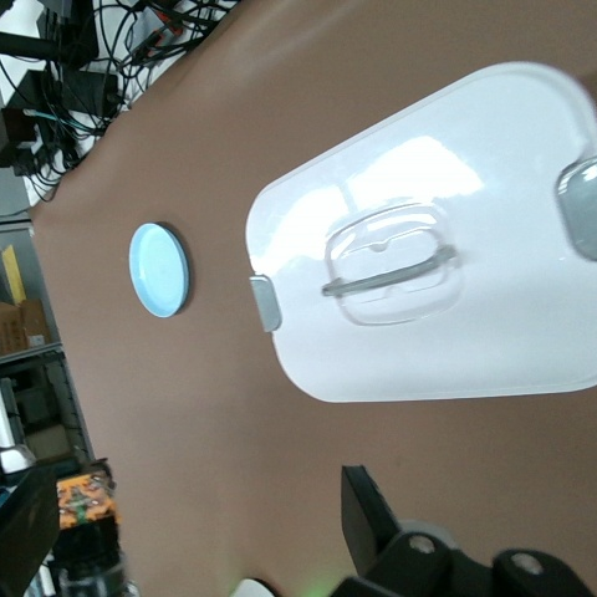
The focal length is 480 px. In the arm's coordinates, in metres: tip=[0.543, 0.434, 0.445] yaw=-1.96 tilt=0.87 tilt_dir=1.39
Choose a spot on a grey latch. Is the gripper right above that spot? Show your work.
Grey latch: pixel (592, 187)
Spot straight below the gripper: (518, 305)
Error right in the picture ~ 0.034 m
Error up in the picture ~ 0.086 m
Picture right, in the arm's axes = (cos(yaw), sin(yaw)) = (cos(-1.96), sin(-1.96)) = (-0.379, -0.925)
Picture up, in the arm's axes = (-sin(yaw), cos(yaw)) = (0.925, -0.379)
Move = error right * picture right + error up * picture up = 0.034 * (-0.379, -0.925) + 0.086 * (0.925, -0.379) = (0.067, -0.064) m
Target = tip + move = (0.543, 0.434) + (0.067, -0.064) = (0.610, 0.370) m
Length of the move = sqrt(0.067**2 + (-0.064)**2) = 0.093 m
Lined up (within 0.02 m)? 0.093 >= 0.02, so no
